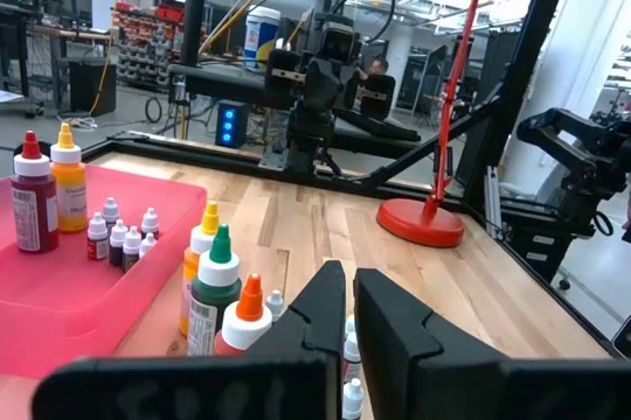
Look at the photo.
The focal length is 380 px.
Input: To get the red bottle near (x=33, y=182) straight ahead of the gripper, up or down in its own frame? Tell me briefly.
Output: Go down.
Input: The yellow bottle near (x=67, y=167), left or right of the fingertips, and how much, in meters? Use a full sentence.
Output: The lateral offset of the yellow bottle near (x=67, y=167) from the gripper fingertips is 0.29 meters to the left.
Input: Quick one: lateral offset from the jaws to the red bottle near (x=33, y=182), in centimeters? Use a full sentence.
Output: With respect to the gripper tips, the lateral displacement of the red bottle near (x=33, y=182) is 29 centimeters to the left.
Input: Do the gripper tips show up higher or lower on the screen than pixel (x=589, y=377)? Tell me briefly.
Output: The gripper tips are higher in the 2D image.
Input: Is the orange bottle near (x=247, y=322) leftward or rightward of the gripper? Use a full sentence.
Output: Horizontally, the orange bottle near (x=247, y=322) is offset from the gripper to the left.
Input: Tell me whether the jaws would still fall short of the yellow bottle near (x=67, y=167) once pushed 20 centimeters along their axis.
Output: Yes.
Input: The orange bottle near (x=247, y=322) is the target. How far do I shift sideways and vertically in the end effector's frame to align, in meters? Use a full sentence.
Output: The gripper should go 0.05 meters to the left and 0.07 meters down.
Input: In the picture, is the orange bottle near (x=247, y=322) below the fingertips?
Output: Yes.
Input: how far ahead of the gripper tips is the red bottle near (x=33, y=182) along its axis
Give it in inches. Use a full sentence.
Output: The remaining forward travel before the fingers are even with the red bottle near (x=33, y=182) is 10 inches.
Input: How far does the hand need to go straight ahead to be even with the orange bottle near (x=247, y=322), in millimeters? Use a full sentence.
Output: Along the gripper's pointing direction, the orange bottle near (x=247, y=322) lies ahead of the fingertips by 82 millimeters.
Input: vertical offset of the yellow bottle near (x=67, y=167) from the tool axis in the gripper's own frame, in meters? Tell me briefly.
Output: It's 0.04 meters down in the gripper's frame.
